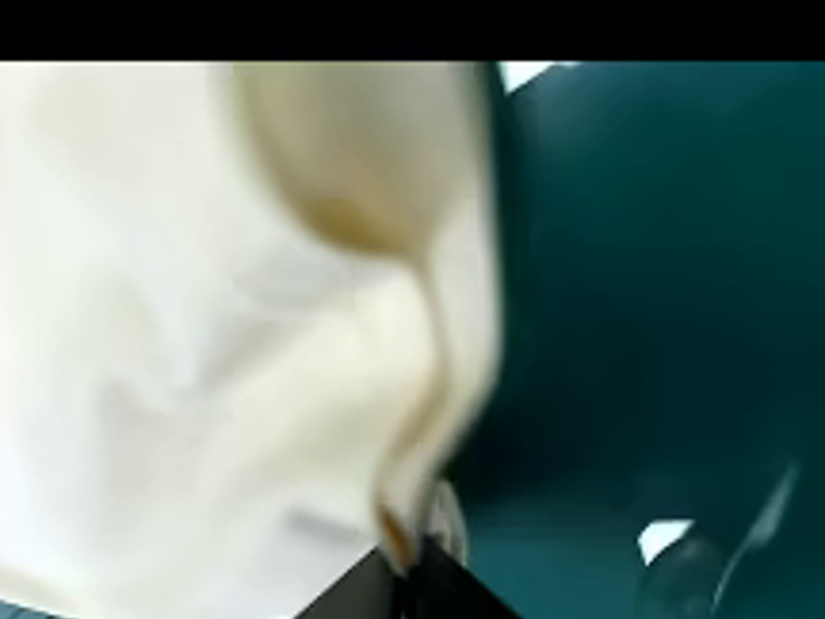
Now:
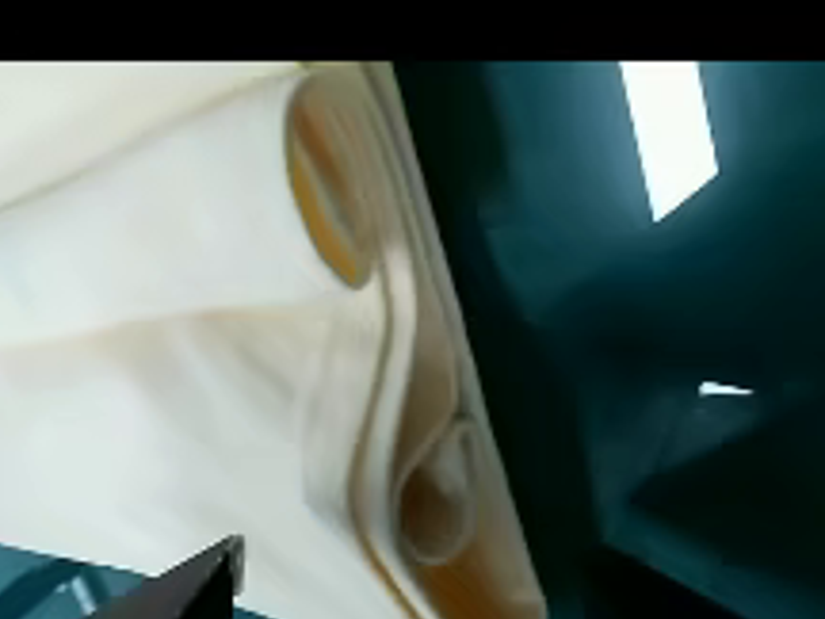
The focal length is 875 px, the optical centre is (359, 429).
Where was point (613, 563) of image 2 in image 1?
on the gripper
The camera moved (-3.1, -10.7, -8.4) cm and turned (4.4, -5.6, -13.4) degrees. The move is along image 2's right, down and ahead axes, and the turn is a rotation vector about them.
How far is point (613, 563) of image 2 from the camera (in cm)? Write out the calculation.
Match in image 1: it moves with the camera, so can't triangulate
Estimated depth ≈ 14.8 cm
